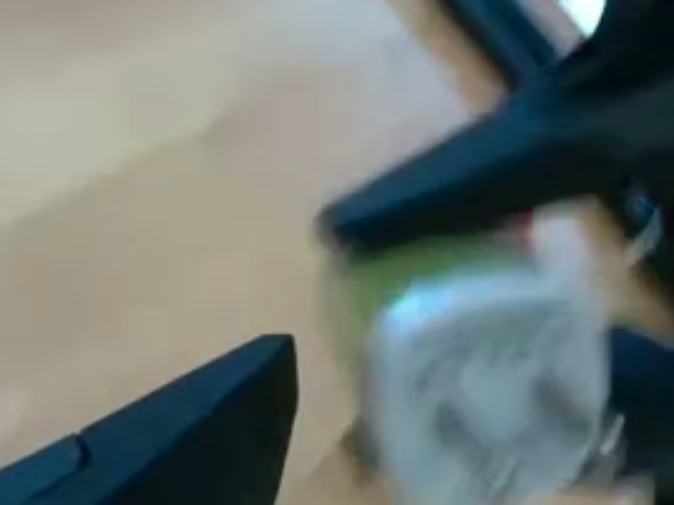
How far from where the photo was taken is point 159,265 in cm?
33.0

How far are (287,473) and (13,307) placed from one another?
0.114m

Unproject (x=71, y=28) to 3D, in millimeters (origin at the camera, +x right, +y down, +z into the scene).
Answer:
(-110, -95, 360)

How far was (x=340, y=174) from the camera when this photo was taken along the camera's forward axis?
1.344 feet

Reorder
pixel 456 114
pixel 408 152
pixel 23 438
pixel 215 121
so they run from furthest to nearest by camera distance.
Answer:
1. pixel 456 114
2. pixel 408 152
3. pixel 215 121
4. pixel 23 438

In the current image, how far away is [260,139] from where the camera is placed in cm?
39.0

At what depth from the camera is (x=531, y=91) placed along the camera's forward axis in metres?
0.133

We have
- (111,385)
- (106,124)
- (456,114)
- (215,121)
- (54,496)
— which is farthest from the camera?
(456,114)

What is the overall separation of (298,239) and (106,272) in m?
0.089

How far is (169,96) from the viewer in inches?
14.68

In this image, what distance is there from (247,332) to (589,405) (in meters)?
0.243

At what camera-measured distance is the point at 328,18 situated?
0.463 metres

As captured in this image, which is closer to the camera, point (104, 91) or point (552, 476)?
point (552, 476)

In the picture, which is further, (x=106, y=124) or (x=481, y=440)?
(x=106, y=124)

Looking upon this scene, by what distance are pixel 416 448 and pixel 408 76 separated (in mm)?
402

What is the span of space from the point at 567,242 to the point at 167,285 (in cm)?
26.5

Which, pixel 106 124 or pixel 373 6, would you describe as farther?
pixel 373 6

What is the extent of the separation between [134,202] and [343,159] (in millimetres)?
117

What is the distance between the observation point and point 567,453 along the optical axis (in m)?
0.104

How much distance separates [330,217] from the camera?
11.6cm

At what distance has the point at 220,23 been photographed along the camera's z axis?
1.352 ft

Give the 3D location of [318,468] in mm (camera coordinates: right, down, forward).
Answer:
(-6, 84, 325)

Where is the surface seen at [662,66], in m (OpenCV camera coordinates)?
(0.055, -0.032, 0.131)
